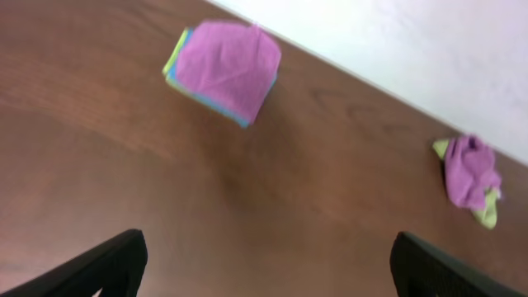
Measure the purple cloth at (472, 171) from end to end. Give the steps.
Real span: about 17.5 cm
Edges: (470, 136), (475, 210)
Span in pixels = sqrt((475 - 470)^2 + (210 - 136)^2) = 74 px
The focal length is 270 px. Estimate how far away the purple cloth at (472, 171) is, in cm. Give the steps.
Distance from the camera = focal length * real span / span in pixels = 270 * 17.5 / 74 = 63.9 cm
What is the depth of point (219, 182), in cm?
44.4
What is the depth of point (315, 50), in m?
0.64
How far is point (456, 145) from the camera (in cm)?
63.8
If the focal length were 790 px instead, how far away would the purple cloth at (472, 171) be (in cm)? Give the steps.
Distance from the camera = focal length * real span / span in pixels = 790 * 17.5 / 74 = 186.8 cm
